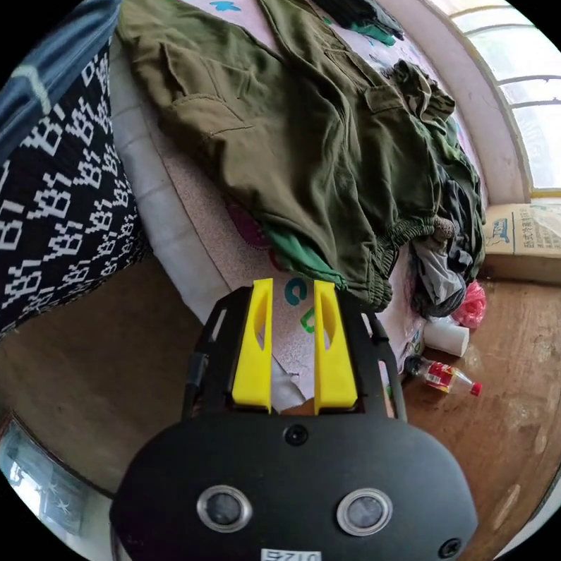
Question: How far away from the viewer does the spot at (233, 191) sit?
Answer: 10.2 inches

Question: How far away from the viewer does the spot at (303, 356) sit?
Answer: 16.1 inches

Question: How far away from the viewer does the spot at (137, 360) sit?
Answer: 36.6 inches

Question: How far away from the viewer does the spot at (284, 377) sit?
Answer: 15.3 inches

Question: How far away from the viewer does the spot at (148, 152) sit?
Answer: 9.8 inches

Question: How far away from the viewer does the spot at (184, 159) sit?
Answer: 10.7 inches

